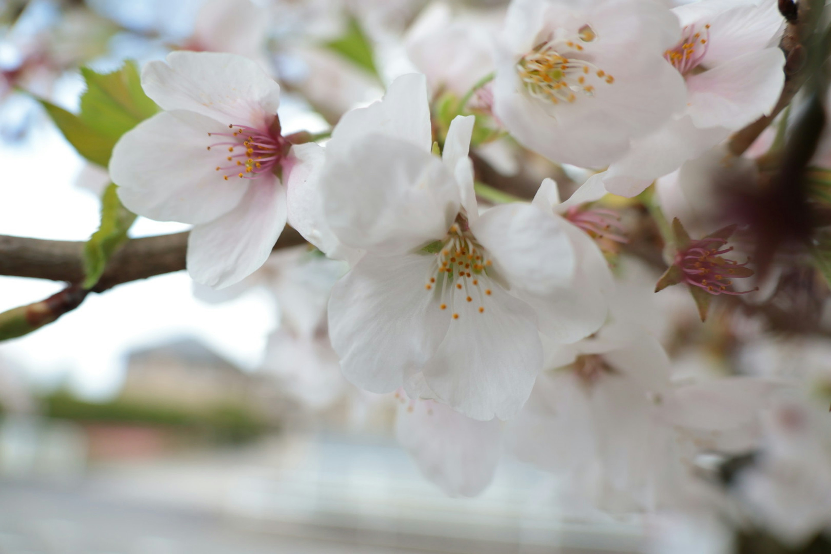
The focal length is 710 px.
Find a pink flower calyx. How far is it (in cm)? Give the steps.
Pixel: (704, 266)
Opposite edges: (675, 252), (757, 290)
Span in the image = √((757 − 675)² + (290 − 252)²) = 90 px
Real span ≈ 1.1 cm
Distance from the camera = focal length × real span / span in the image = 710 × 1.1 / 90 = 8.7 cm
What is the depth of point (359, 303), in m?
0.080
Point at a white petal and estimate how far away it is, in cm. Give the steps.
Pixel: (389, 196)
Opposite edges: (322, 188), (457, 206)
Span in the image = √((457 − 322)² + (206 − 188)²) = 136 px
Real span ≈ 1.4 cm
Distance from the camera = focal length × real span / span in the image = 710 × 1.4 / 136 = 7.3 cm
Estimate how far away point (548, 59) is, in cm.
8.8
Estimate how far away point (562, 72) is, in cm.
8.7
